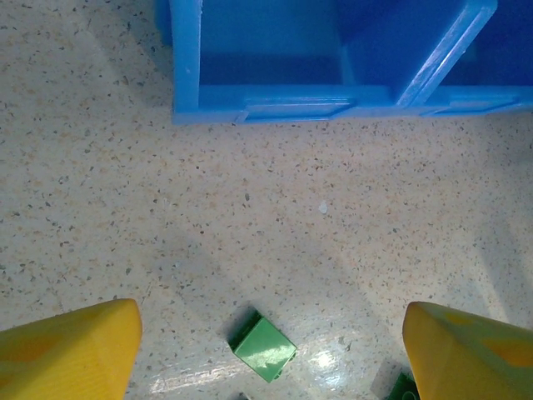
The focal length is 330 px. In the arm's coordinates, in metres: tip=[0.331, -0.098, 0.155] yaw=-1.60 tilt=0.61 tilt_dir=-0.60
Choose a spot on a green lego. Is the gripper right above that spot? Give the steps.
Green lego: pixel (260, 345)
Going straight down, the gripper lands at: (199, 254)
Gap right in the picture ≈ 0.041 m
Gap up in the picture ≈ -0.064 m
Picture right, in the arm's axes = (cos(yaw), sin(yaw)) = (cos(-1.60), sin(-1.60)) = (-0.029, -1.000)
Picture up, in the arm's axes = (-sin(yaw), cos(yaw)) = (1.000, -0.029)
Move = gap right × picture right + gap up × picture up = 0.041 × (-0.029, -1.000) + (-0.064) × (1.000, -0.029) = (-0.065, -0.039) m
New position = tip + move = (0.331, -0.098) + (-0.065, -0.039) = (0.266, -0.137) m
Length of the move = √((-0.065)² + (-0.039)²) = 0.076 m
Lined up (within 0.02 m)? 0.076 ≥ 0.02, so no
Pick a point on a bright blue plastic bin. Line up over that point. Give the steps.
Bright blue plastic bin: pixel (256, 60)
Going straight down, the gripper lands at: (199, 254)
Gap right in the picture ≈ 0.039 m
Gap up in the picture ≈ 0.142 m
Picture right, in the arm's axes = (cos(yaw), sin(yaw)) = (cos(-1.60), sin(-1.60)) = (-0.029, -1.000)
Picture up, in the arm's axes = (-sin(yaw), cos(yaw)) = (1.000, -0.029)
Move = gap right × picture right + gap up × picture up = 0.039 × (-0.029, -1.000) + 0.142 × (1.000, -0.029) = (0.141, -0.043) m
New position = tip + move = (0.331, -0.098) + (0.141, -0.043) = (0.472, -0.141) m
Length of the move = √(0.141² + (-0.043)²) = 0.147 m
Already lined up (within 0.02 m)? 0.147 ≥ 0.02, so no
